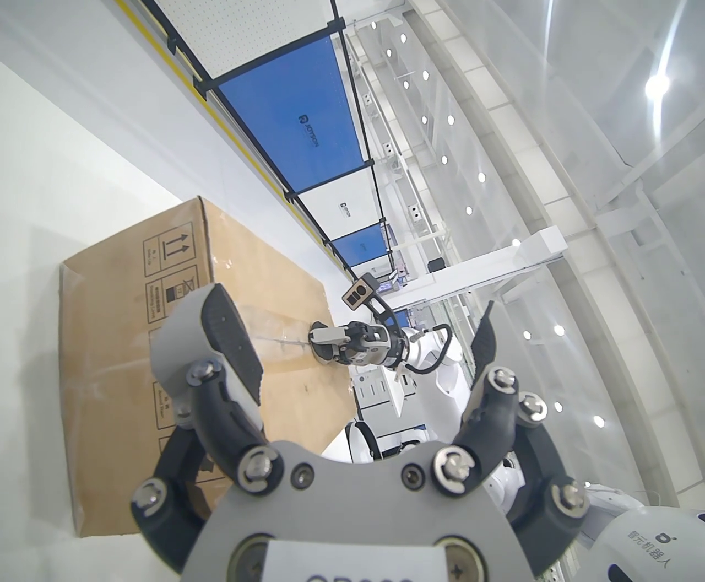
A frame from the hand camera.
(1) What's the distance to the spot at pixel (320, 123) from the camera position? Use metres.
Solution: 2.50 m
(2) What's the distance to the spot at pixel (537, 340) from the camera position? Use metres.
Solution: 5.91 m
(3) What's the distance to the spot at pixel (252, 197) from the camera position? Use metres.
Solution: 2.35 m
